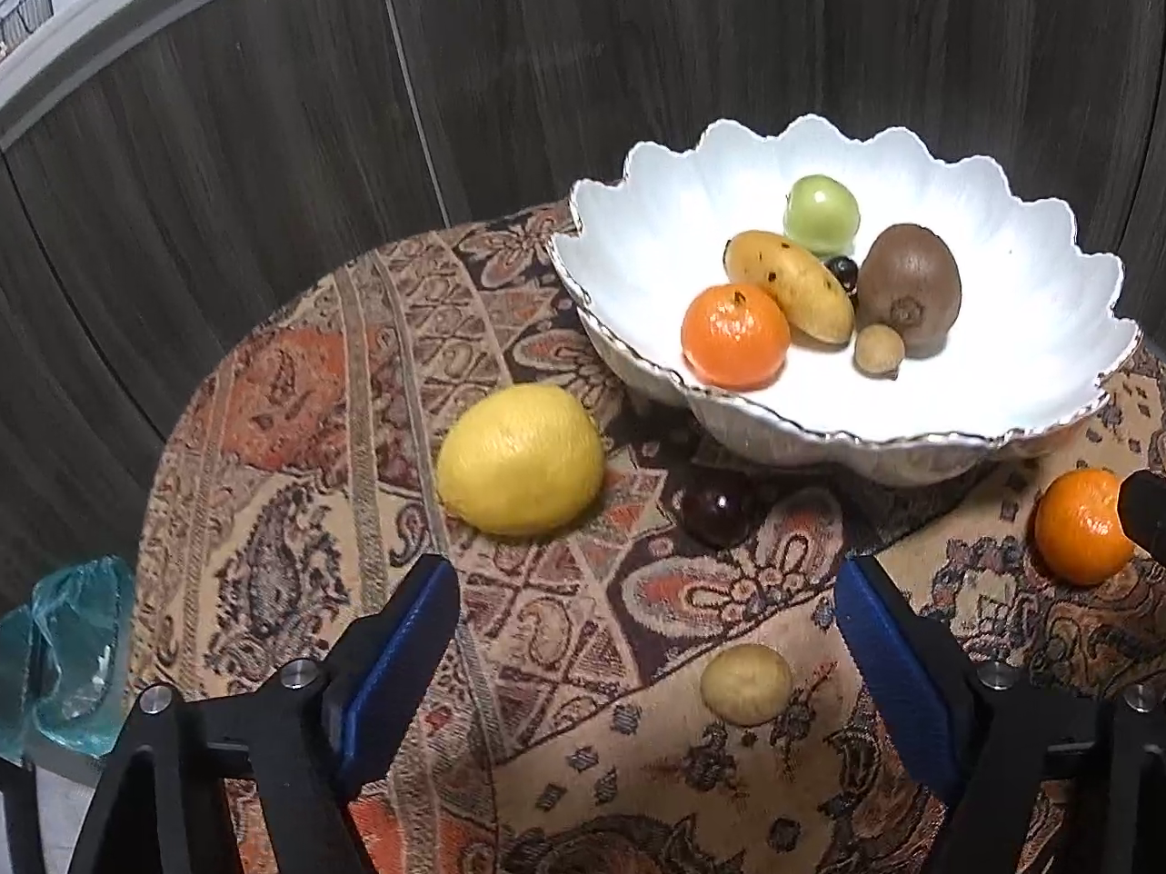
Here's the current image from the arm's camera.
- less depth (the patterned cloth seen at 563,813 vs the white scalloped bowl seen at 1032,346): The patterned cloth
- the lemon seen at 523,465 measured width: 6.0 centimeters
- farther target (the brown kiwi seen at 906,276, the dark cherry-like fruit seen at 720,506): The brown kiwi
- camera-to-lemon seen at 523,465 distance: 18.4 centimeters
